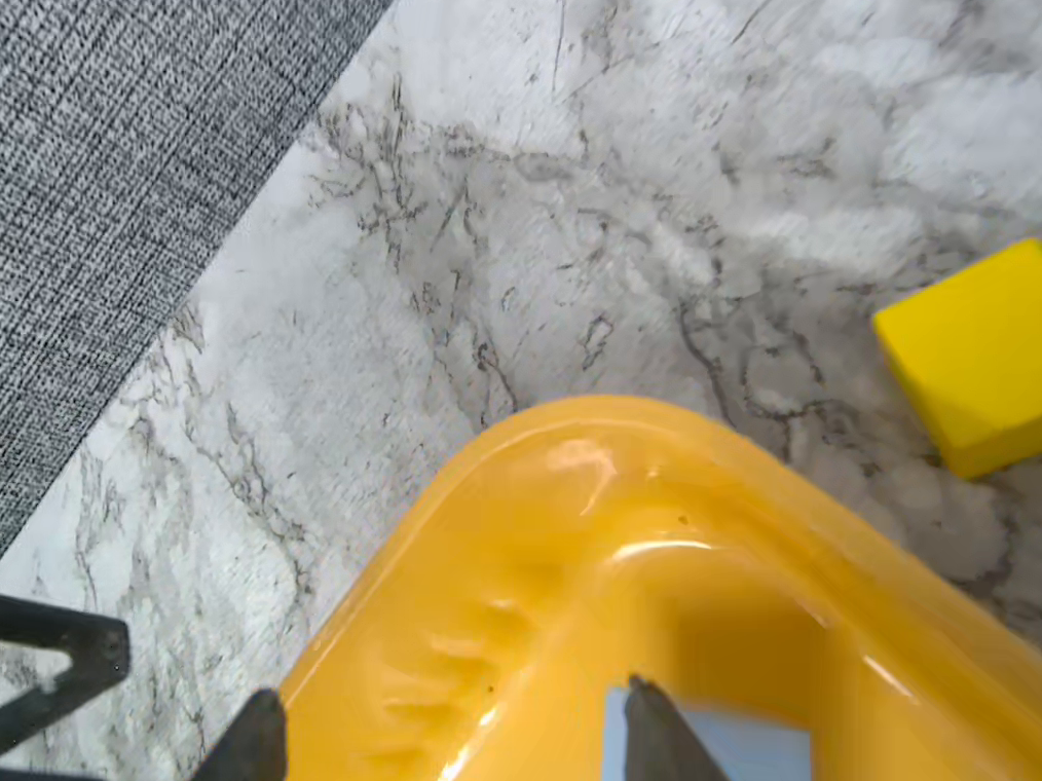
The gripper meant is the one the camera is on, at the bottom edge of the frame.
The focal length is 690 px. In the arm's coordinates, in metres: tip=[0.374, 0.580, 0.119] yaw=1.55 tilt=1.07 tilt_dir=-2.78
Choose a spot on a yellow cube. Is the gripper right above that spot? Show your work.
Yellow cube: pixel (1006, 355)
Going straight down, the gripper lands at: (690, 736)
Error right in the picture ≈ 0.081 m
Error up in the picture ≈ 0.059 m
Picture right, in the arm's axes = (cos(yaw), sin(yaw)) = (cos(1.55), sin(1.55)) = (0.021, 1.000)
Picture up, in the arm's axes = (-sin(yaw), cos(yaw)) = (-1.000, 0.021)
Move = error right × picture right + error up × picture up = 0.081 × (0.021, 1.000) + 0.059 × (-1.000, 0.021) = (-0.057, 0.082) m
Goal = tip + move = (0.374, 0.580) + (-0.057, 0.082) = (0.317, 0.662) m
Length of the move = √((-0.057)² + 0.082²) = 0.100 m
Lined up (within 0.02 m)? 0.100 ≥ 0.02, so no
